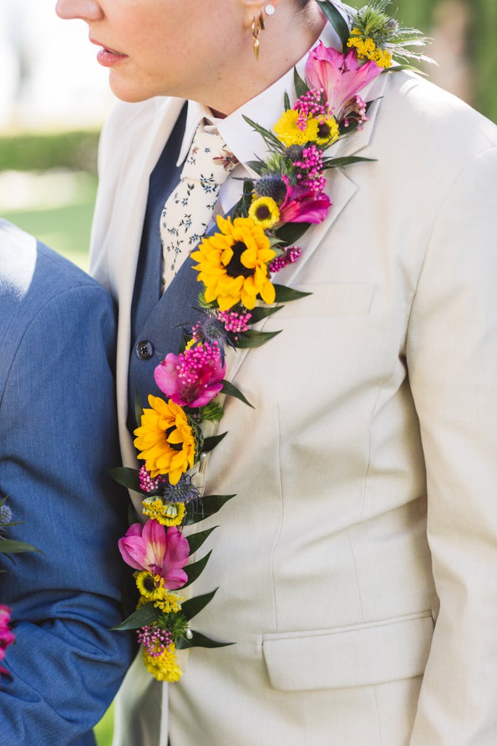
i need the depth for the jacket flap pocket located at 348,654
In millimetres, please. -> 1102
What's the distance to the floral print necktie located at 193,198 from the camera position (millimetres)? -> 1171
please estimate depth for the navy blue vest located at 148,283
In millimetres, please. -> 1178
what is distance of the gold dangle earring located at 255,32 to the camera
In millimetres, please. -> 1075
